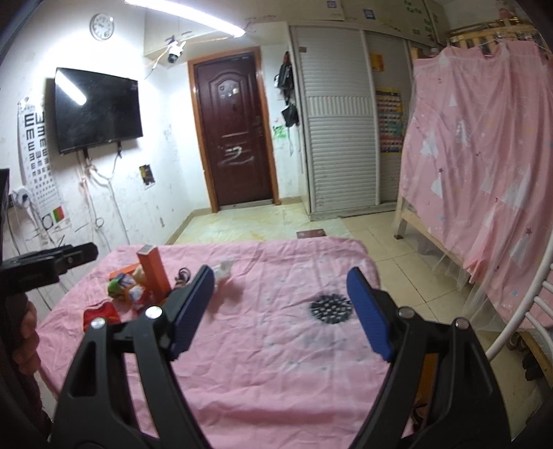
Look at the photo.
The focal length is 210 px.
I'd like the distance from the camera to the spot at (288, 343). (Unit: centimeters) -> 20.1 cm
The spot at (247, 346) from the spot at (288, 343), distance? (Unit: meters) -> 0.044 m
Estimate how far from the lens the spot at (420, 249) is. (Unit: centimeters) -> 141.9 cm
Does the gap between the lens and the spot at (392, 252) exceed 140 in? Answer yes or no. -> no
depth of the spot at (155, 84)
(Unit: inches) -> 68.1 in
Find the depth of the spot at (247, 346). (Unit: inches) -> 7.9 in
